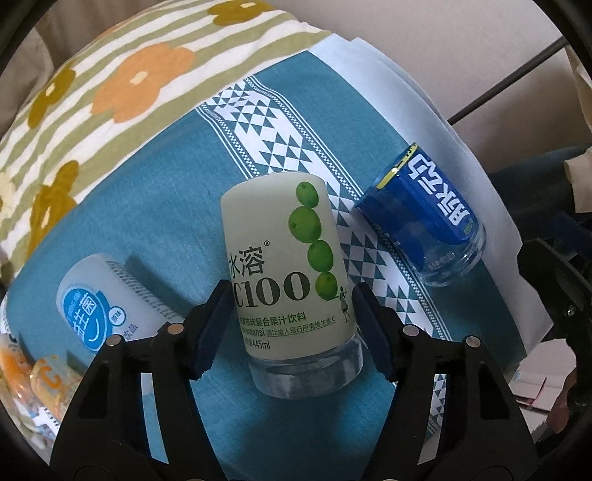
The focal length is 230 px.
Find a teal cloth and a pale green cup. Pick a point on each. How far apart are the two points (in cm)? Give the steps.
Teal cloth: at (178, 192), depth ≈ 15.6 cm
Pale green cup: at (285, 274), depth ≈ 9.4 cm
Gap in the image plane ≈ 9.6 cm
Depth gap = 15.6 - 9.4 = 6.2 cm
Distance = sqrt(gap in the image plane^2 + depth gap^2) = sqrt(9.6^2 + 6.2^2) = 11.4 cm
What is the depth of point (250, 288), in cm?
9.7
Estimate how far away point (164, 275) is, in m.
0.142
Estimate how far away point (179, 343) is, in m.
0.067
